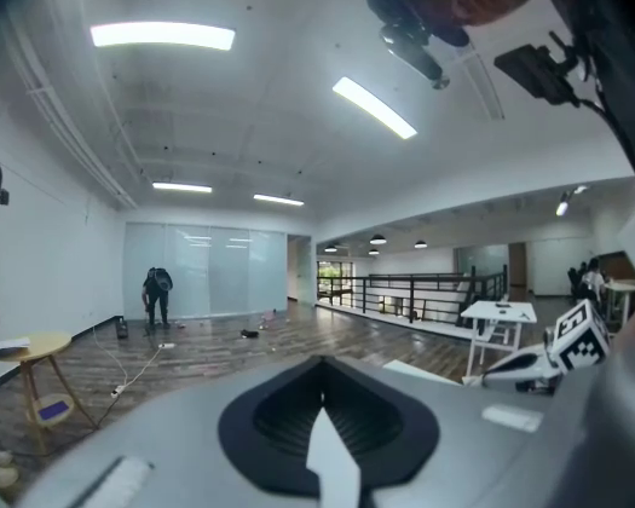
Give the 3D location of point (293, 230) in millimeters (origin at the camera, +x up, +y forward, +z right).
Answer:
(707, 5403, -716)

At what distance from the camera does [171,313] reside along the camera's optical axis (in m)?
3.397

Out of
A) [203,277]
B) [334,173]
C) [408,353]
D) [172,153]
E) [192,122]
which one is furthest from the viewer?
[334,173]

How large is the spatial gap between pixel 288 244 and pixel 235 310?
286.7 centimetres

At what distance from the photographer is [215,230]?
166.43 inches

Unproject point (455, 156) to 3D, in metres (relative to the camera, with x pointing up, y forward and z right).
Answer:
(1.682, 2.483, 2.290)

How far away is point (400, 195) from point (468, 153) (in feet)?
4.732

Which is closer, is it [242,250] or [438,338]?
[438,338]

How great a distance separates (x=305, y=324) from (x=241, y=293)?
195.6 centimetres

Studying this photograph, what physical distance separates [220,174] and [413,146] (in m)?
4.232

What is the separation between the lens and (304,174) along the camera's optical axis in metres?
4.490

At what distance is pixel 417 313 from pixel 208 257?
16.447 ft

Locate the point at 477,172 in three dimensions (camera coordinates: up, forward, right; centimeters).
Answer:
(132.7, 221.5, 246.5)

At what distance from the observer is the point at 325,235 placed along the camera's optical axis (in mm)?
5350

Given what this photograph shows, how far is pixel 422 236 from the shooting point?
4.965 m

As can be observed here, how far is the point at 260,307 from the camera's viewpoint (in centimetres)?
462.0

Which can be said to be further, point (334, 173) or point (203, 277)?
point (334, 173)

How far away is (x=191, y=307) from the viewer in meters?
3.683

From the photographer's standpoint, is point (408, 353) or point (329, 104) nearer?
point (408, 353)

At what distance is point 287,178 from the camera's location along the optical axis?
432.8 cm

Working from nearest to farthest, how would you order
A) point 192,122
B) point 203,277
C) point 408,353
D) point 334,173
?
point 408,353 < point 192,122 < point 203,277 < point 334,173

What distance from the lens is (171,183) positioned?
9.240 feet

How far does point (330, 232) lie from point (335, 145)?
235.9 centimetres
